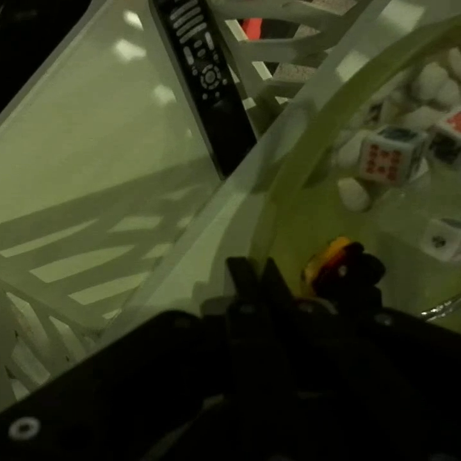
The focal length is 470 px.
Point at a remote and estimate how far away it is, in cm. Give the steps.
Location: (200, 29)
Opposite edges: (186, 89), (229, 71)
Apparent span = √((229 - 186)² + (89 - 71)²) = 47 px
Real span ≈ 5.2 cm
Distance = focal length × real span / apparent span = 470 × 5.2 / 47 = 52.0 cm
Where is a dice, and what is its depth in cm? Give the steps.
Location: (393, 146)
Opposite edges: (361, 149), (419, 160)
Apparent span = √((419 - 361)² + (160 - 149)²) = 59 px
Real span ≈ 2.2 cm
Distance = focal length × real span / apparent span = 470 × 2.2 / 59 = 17.5 cm
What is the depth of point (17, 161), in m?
0.49
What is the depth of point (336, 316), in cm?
12.5
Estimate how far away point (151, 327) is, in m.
0.12
